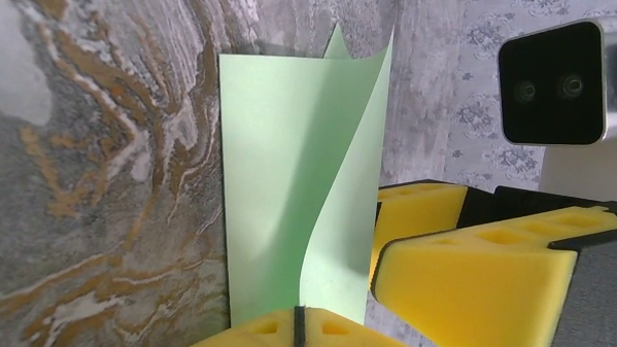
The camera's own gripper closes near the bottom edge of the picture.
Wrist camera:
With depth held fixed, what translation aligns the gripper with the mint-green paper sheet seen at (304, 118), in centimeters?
0.1 cm to the right, then 4.1 cm up
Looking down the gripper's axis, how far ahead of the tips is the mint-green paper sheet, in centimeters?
3.2 cm
